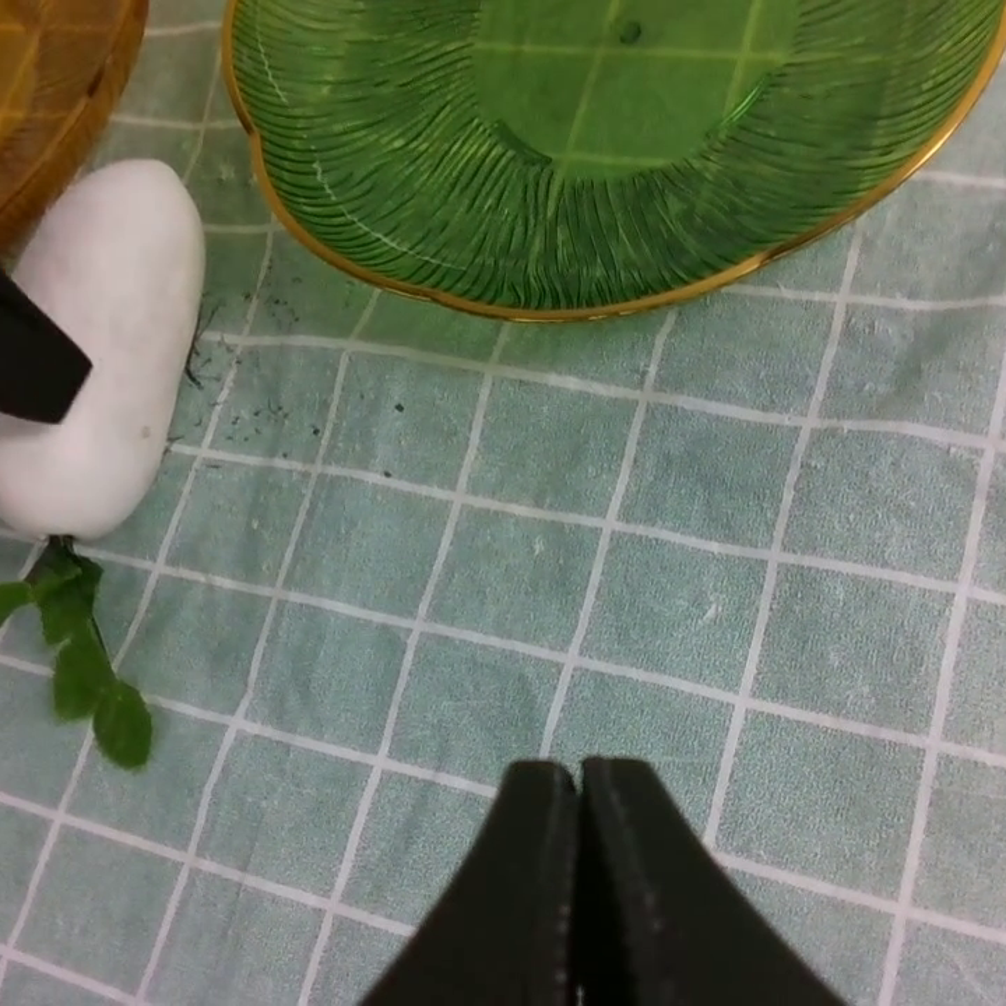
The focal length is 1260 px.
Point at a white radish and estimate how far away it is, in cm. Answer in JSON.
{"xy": [108, 270], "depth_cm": 39.3}
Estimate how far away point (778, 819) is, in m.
0.32
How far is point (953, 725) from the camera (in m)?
0.31
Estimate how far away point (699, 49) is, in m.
0.41
